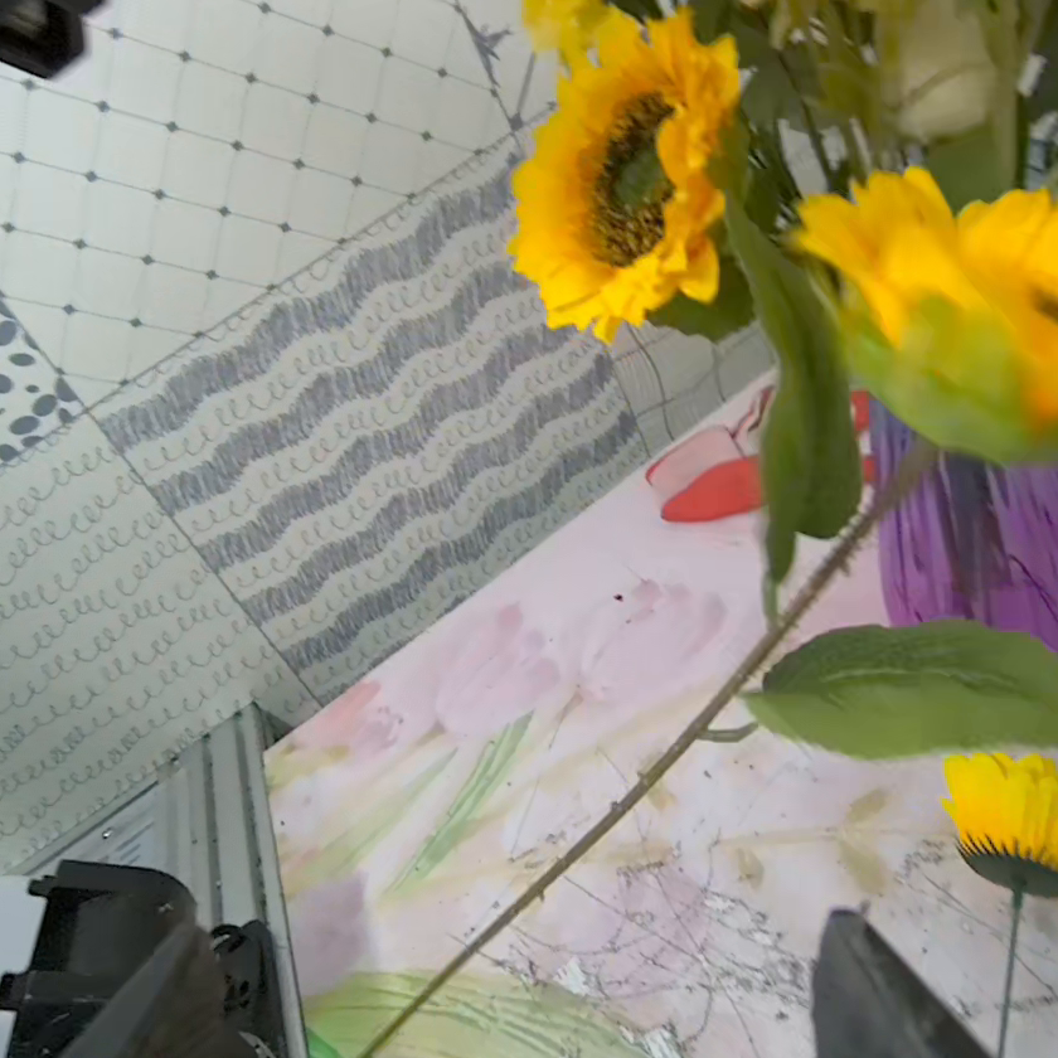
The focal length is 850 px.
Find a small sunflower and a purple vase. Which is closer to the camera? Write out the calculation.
Small sunflower: at (621, 204), depth ≈ 25.0 cm
Purple vase: at (1008, 546), depth ≈ 34.8 cm
Depths: 25.0 < 34.8
Closer: small sunflower
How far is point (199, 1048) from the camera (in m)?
0.089
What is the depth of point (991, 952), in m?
0.327
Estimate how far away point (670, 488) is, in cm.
62.2
